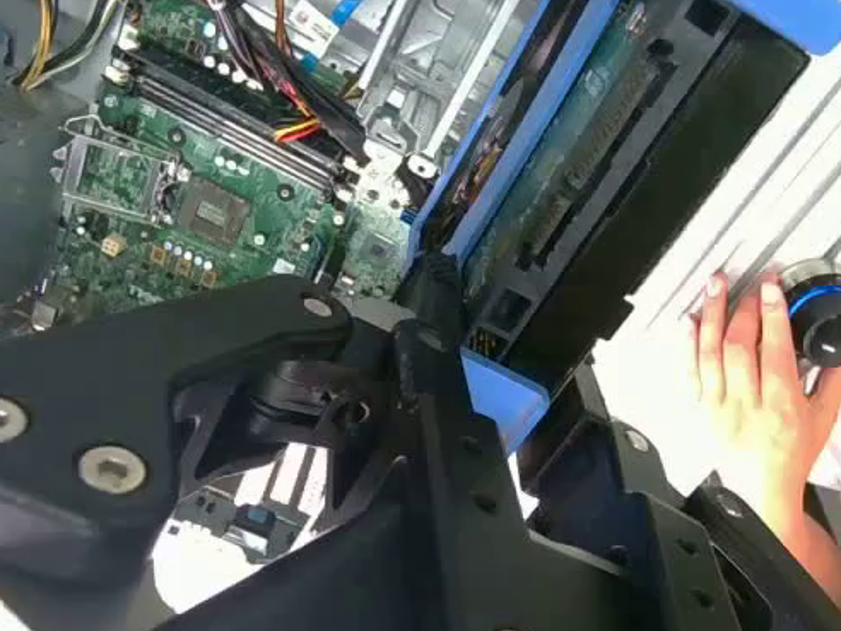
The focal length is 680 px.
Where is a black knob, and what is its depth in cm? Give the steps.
Position in the image: (826, 313)
Edges: (817, 258), (840, 367)
Size in the image = sqrt((840 - 817)^2 + (367 - 258)^2) = 111 px
True size: about 7.8 cm
Depth = focal length * true size / size in the image = 680 * 7.8 / 111 = 47.8 cm
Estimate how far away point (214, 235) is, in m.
0.464
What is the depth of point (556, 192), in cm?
11.2
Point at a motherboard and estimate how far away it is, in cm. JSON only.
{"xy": [199, 180], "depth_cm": 44.3}
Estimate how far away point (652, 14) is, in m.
0.100
